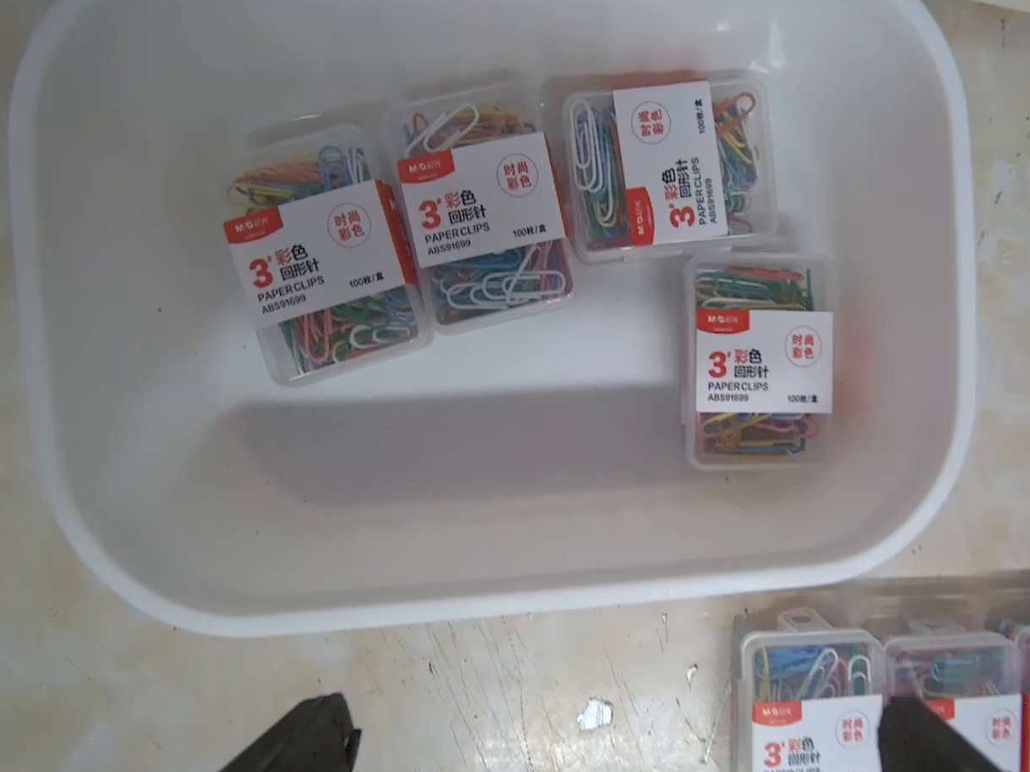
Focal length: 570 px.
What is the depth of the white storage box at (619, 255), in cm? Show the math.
Actual span ≈ 24.5 cm
Edge pixels: (17, 297), (974, 231)
Span in the image = √((974 − 17)² + (297 − 231)²) = 959 px
Distance from the camera = focal length × actual span ÷ span in the image = 570 × 24.5 ÷ 959 = 14.6 cm
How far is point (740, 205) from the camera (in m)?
0.191
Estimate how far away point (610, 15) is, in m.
0.170
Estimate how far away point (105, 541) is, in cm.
14.1
